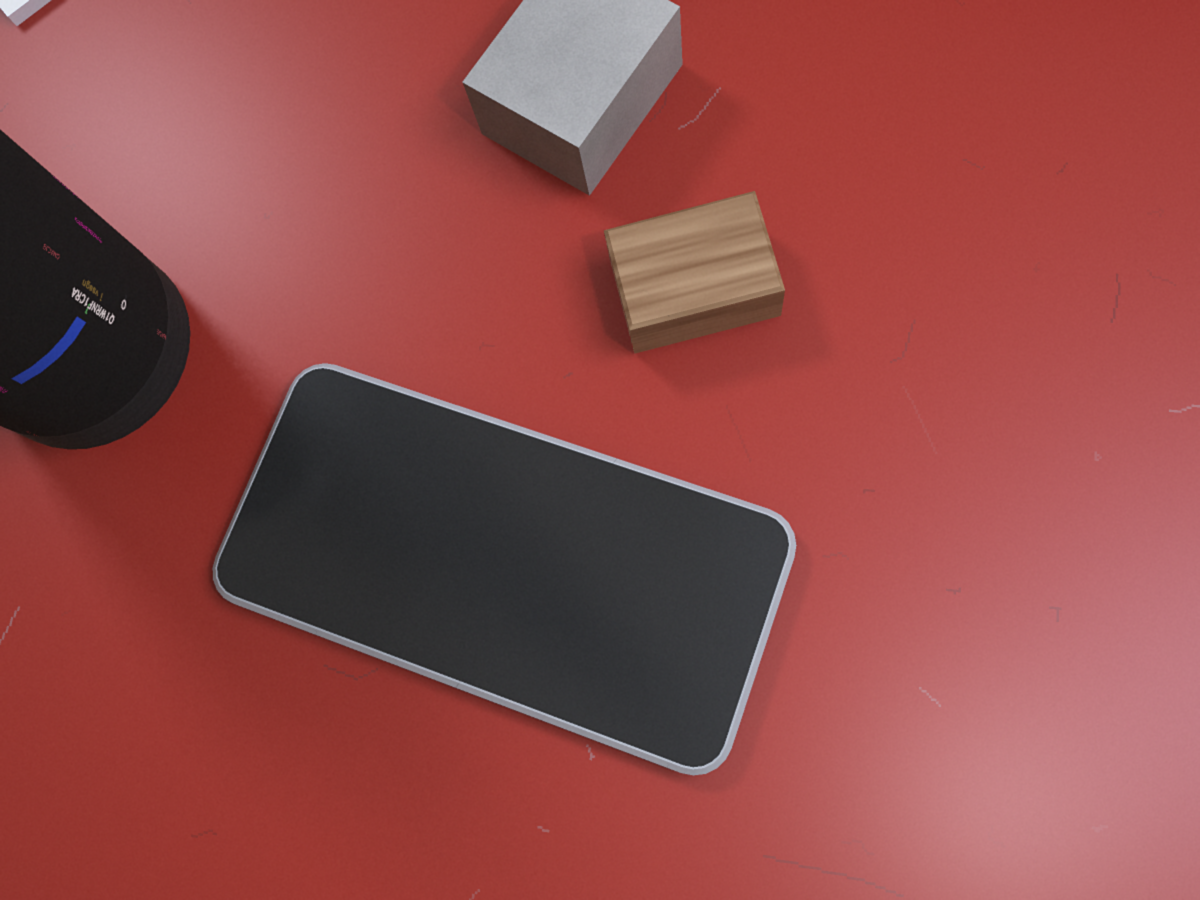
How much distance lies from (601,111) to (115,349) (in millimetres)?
147

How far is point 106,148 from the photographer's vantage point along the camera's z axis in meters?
0.368

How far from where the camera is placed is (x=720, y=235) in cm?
31.8

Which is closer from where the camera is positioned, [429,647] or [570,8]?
[429,647]

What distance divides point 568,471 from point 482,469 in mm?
24

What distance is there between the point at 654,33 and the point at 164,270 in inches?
6.44

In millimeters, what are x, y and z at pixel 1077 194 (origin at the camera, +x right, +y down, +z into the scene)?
(137, -73, 333)

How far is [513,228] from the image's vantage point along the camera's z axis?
0.347 meters

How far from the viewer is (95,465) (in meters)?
0.341

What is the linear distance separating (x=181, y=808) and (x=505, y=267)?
17.6 centimetres

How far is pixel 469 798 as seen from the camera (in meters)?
0.307

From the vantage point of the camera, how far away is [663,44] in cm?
33.3

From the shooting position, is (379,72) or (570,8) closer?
(570,8)

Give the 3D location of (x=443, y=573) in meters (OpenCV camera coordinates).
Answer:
(-0.042, 0.034, 0.315)

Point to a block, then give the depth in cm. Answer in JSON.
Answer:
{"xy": [575, 81], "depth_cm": 32.5}

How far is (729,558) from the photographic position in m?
0.308

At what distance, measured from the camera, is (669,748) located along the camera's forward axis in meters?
0.298

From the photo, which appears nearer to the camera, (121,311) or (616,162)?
(121,311)
